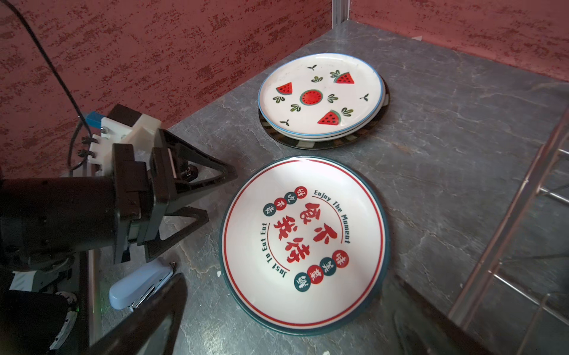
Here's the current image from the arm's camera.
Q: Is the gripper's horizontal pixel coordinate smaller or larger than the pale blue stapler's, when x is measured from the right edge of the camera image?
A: Smaller
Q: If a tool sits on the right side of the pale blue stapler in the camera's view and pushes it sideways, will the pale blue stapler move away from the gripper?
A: Yes
